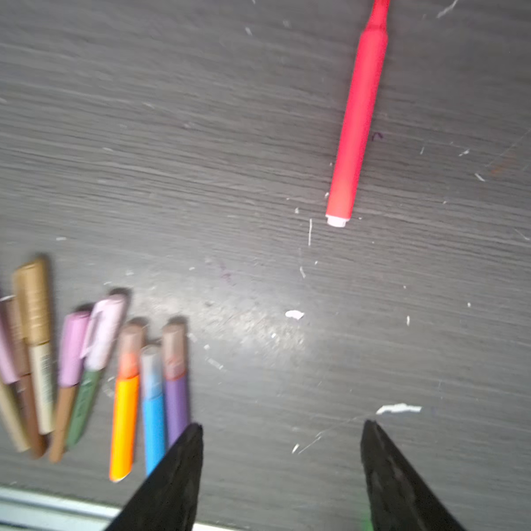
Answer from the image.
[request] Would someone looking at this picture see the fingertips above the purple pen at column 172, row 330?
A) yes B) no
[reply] B
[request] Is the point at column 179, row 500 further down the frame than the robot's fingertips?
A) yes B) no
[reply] A
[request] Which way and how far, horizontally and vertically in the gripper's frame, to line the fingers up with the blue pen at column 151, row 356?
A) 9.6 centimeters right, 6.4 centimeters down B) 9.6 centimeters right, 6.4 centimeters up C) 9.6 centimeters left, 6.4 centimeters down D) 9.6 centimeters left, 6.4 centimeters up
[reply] C
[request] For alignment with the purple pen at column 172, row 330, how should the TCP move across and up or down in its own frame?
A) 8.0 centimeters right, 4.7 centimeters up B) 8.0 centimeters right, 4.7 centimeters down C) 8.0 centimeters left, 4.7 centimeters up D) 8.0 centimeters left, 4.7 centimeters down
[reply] D
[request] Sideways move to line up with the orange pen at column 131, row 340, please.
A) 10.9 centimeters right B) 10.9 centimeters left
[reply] B
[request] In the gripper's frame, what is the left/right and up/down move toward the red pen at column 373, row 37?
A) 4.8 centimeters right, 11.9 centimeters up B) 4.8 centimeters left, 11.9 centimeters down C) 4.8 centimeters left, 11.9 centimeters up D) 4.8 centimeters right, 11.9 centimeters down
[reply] A
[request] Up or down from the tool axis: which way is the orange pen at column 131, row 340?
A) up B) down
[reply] B
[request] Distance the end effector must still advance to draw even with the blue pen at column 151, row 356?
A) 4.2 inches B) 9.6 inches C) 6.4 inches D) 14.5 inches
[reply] A
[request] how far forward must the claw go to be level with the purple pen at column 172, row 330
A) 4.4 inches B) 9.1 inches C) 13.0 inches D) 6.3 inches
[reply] A
